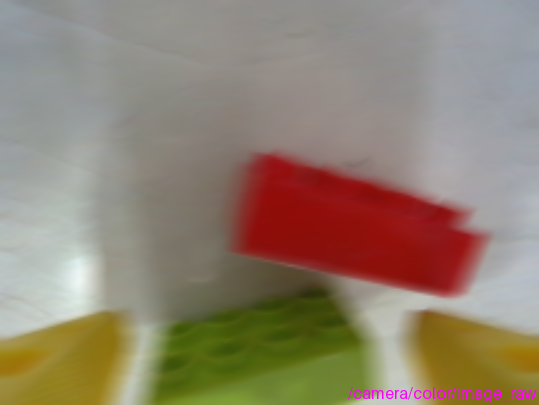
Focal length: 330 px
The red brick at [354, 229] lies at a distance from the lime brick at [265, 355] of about 4cm.
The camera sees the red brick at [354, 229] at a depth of 8cm.
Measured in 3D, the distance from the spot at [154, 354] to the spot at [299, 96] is 10cm.
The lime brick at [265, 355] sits 9cm from the camera.
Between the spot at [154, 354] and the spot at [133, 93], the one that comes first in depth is the spot at [133, 93].
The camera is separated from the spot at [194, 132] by 10cm.
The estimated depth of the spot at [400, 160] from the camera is 11cm.
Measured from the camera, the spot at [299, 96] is 10cm away.
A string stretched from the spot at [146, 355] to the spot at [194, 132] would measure 8cm.
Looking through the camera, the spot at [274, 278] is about 12cm away.
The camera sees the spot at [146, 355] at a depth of 12cm.
